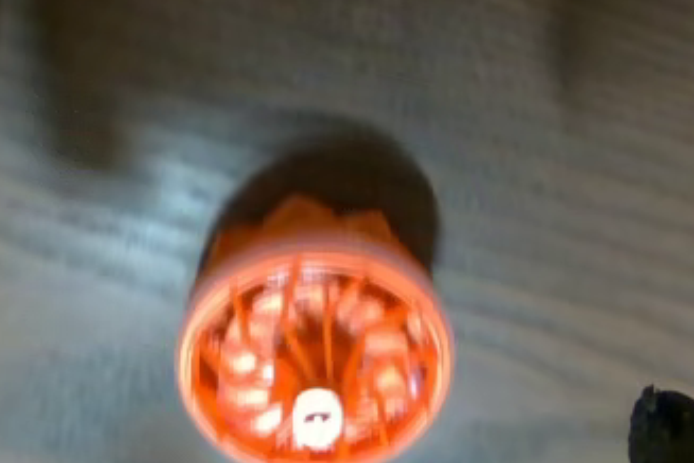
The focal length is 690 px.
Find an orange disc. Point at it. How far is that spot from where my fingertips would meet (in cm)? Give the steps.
Where the fingertips would meet: at (296, 427), depth ~ 9.5 cm
Orange disc: at (313, 362), depth ~ 12.3 cm
Forward = object depth - fingertip depth = 12.3 - 9.5 = 2.8 cm
Right of the fingertips ~ 0.3 cm
Down from the fingertips ~ -0.2 cm
Total distance = sqrt(forward**2 + right**2 + down**2) = sqrt(2.8**2 + 0.3**2 + (-0.2)**2) = 2.8 cm
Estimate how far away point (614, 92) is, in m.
0.13
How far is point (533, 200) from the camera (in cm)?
14.0
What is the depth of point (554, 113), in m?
0.13
